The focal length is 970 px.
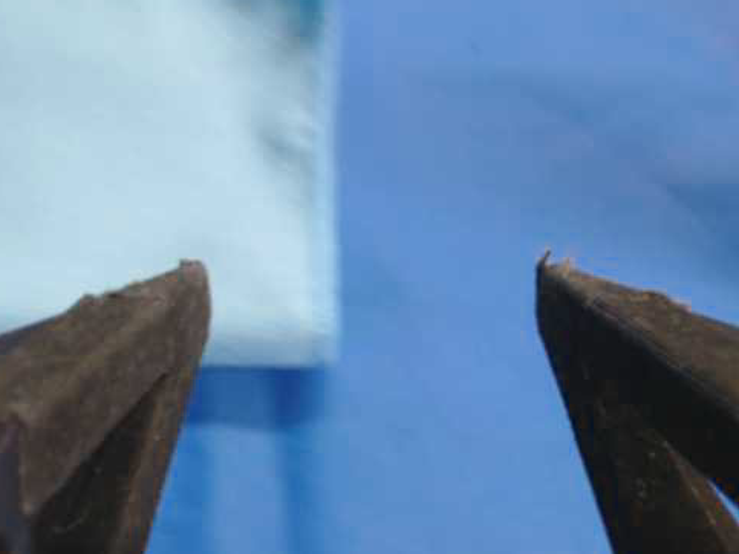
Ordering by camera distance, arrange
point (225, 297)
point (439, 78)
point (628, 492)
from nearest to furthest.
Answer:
1. point (628, 492)
2. point (225, 297)
3. point (439, 78)

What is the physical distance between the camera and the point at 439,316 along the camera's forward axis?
30.5 cm

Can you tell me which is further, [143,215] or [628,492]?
[143,215]

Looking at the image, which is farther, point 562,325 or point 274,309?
point 274,309

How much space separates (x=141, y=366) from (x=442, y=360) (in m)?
0.193

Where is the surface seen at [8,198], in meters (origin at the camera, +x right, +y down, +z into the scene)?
(-0.102, -0.022, 0.272)

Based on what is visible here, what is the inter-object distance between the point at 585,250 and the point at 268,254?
0.111 meters

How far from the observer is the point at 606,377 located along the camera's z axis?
0.125 metres

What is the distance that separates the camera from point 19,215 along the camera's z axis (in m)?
0.271

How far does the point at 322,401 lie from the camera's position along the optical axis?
0.285 m

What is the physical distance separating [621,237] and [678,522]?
225 mm

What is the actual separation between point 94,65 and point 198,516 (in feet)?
0.455

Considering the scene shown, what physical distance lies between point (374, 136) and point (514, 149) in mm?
50

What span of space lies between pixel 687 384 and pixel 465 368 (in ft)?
0.663

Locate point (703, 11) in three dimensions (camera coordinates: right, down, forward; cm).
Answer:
(13.0, -10.4, 38.1)

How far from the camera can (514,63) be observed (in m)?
0.348

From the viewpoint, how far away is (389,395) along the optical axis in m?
0.291

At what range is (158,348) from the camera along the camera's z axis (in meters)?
0.122

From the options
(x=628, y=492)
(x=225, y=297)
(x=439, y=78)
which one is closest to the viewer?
(x=628, y=492)

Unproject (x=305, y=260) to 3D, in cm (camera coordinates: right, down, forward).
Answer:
(-1.9, -0.5, 28.4)

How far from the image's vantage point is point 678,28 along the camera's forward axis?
375mm

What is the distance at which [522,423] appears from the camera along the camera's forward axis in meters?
0.299
